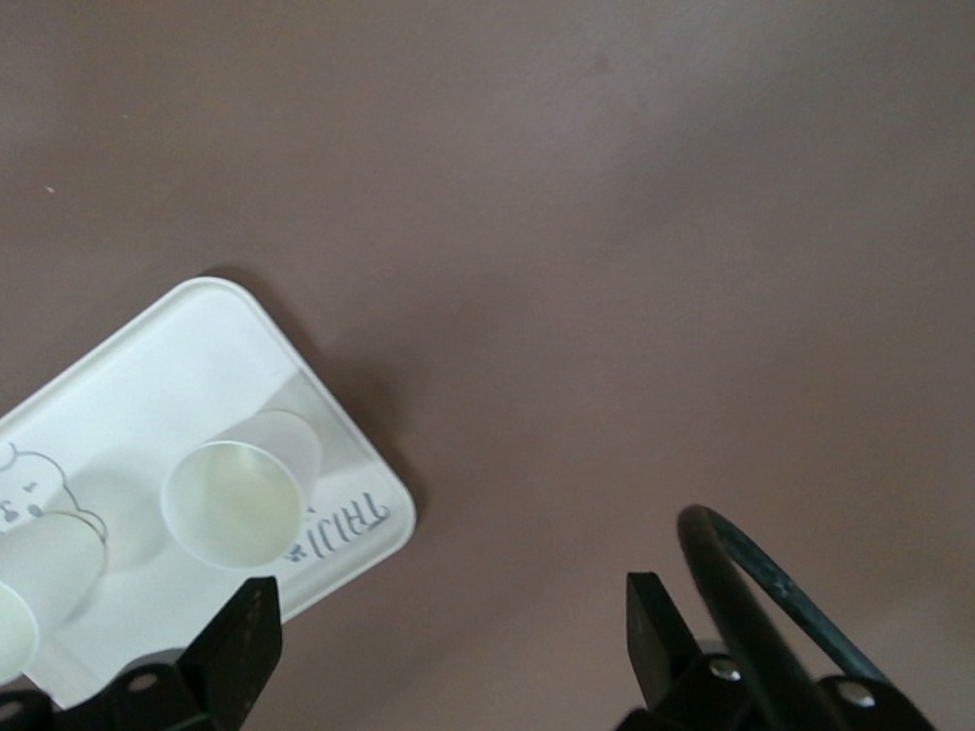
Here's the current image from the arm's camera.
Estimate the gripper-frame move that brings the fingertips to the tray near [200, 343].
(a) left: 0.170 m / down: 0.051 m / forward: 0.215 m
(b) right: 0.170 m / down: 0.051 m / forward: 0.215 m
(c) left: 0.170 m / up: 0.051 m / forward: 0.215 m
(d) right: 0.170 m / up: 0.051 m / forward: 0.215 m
c
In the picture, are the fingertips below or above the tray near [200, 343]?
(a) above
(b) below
b
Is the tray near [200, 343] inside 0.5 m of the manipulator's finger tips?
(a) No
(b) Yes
b
